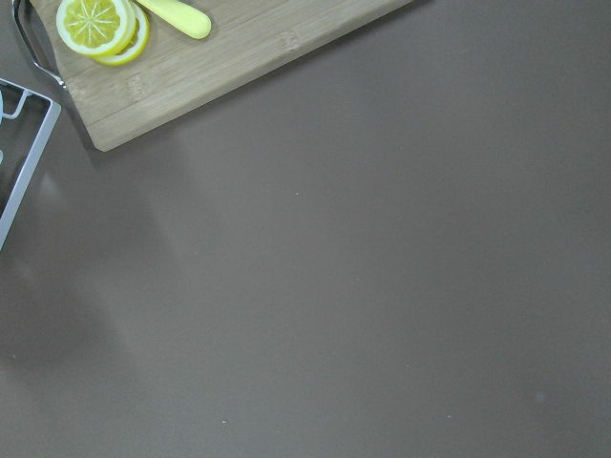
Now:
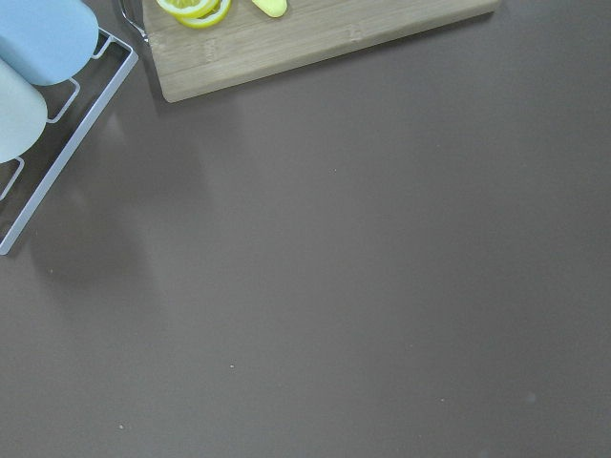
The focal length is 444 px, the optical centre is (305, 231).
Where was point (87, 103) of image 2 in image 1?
[15, 168]
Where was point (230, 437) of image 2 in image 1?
out of view
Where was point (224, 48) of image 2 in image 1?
[151, 82]
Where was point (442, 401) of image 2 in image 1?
[449, 417]
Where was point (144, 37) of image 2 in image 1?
[62, 85]
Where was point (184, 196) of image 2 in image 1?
[140, 250]
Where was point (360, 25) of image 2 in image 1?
[295, 31]
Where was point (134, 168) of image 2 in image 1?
[79, 230]
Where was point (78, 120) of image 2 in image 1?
[9, 188]
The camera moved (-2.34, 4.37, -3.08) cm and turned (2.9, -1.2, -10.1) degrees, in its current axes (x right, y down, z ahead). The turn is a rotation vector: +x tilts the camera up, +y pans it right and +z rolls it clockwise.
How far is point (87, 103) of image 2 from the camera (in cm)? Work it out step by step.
Same point in image 1: (15, 168)
Lens distortion: small
With the camera's turn undone = (15, 168) rotated by (-2.9, 1.2, 10.1) degrees = (44, 143)
Disparity in x = 44 - 87 = -43 px
Pixels from centre = 44 - 305 = -261 px
Depth = (focal length · move right - pixels from centre · move ahead) / disparity = (444 · (-2.34) - (-261) · (-3.08)) / (-43) = (-1038.96 - 803.88) / (-43) = -1842.84 / (-43) = 42.9 cm
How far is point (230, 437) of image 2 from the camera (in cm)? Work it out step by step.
Same point in image 1: out of view, so can't triangulate
Depth by eye ≈ 38.9 cm
